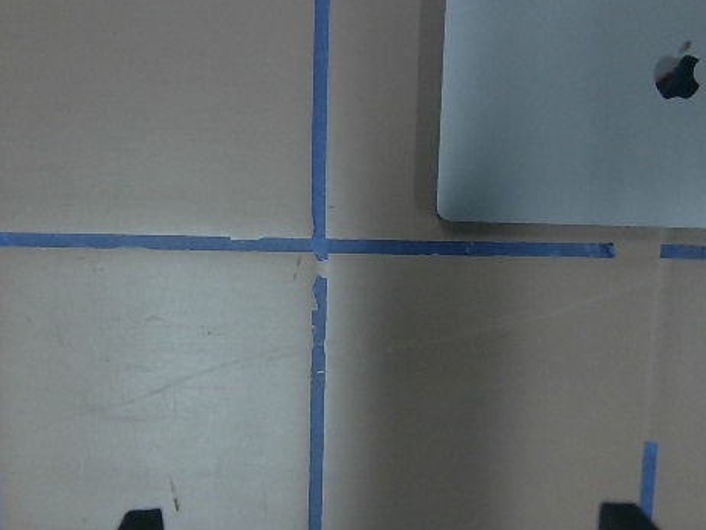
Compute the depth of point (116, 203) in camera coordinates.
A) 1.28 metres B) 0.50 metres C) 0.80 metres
B
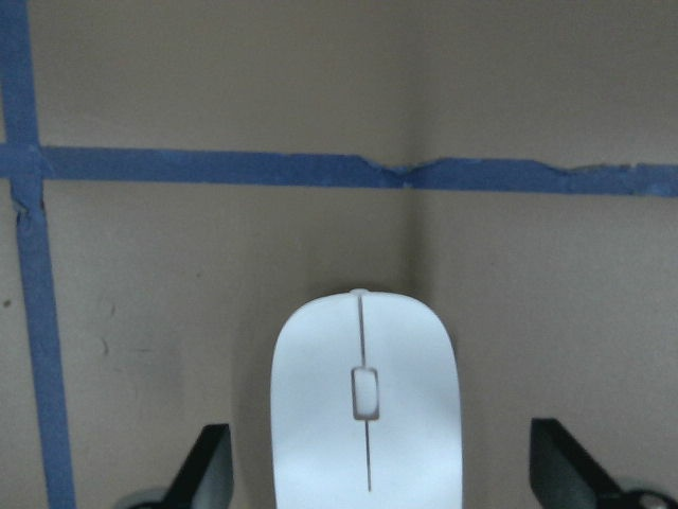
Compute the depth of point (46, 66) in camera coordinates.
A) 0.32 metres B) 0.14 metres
B
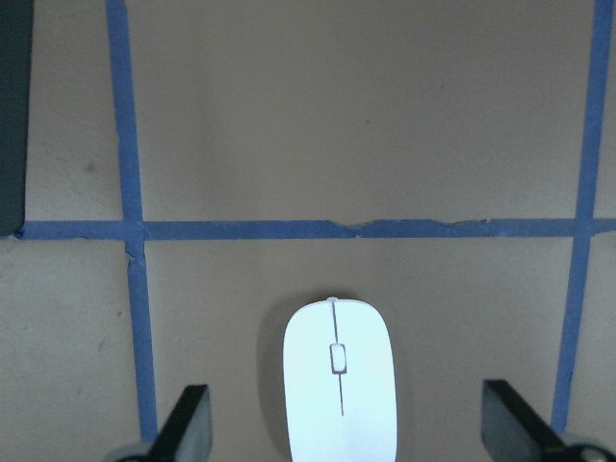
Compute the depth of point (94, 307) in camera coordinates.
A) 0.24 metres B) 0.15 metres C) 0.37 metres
A
